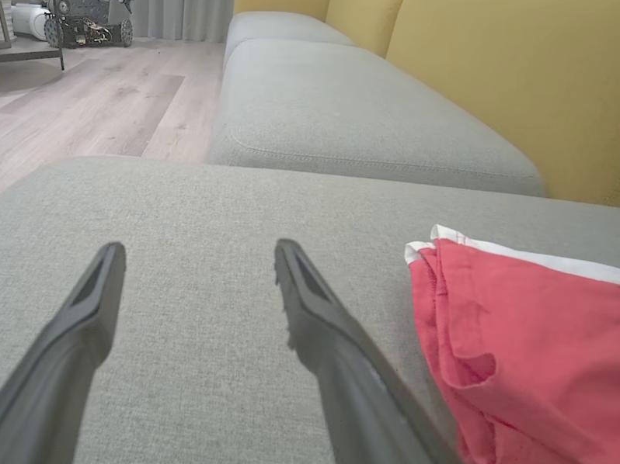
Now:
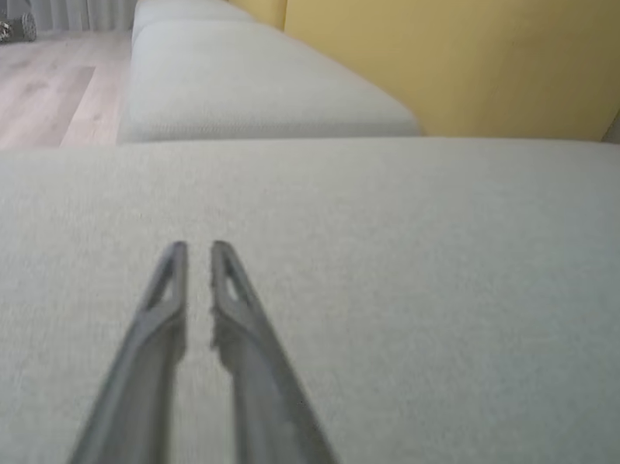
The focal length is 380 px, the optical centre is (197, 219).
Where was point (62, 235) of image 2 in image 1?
[169, 261]
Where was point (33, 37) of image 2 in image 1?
[128, 43]
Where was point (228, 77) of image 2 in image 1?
[332, 106]
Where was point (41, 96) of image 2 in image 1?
[131, 100]
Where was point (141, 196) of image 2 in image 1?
[249, 230]
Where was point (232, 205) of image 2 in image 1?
[347, 255]
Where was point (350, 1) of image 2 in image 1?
[470, 36]
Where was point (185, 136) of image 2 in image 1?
[282, 163]
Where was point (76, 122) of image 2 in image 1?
[161, 129]
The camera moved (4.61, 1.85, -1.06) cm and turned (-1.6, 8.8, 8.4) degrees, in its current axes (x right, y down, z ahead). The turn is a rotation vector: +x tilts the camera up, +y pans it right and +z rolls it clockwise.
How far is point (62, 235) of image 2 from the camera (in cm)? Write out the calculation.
Match in image 1: (169, 261)
Lens distortion: small
Corrected for the turn = (169, 261) rotated by (1.6, -8.8, -8.4) degrees = (115, 259)
Parallax in x = 115 − 62 = 53 px
Pixels from centre = 115 − 197 = -82 px
Depth = (focal length × move right − pixels from centre × move ahead) ÷ parallax = (380 × 4.61 − (-82) × (-1.06)) ÷ 53 = (1751.8 − 86.92) ÷ 53 = 1664.88 ÷ 53 = 31.4 cm
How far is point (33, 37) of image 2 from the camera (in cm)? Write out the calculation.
Match in image 1: (128, 43)
Lens distortion: small
Corrected for the turn = (128, 43) rotated by (1.6, -8.8, -8.4) degrees = (36, 38)
Parallax in x = 36 − 33 = 3 px, too small to triangulate
Estimated depth ≈ 294.6 cm
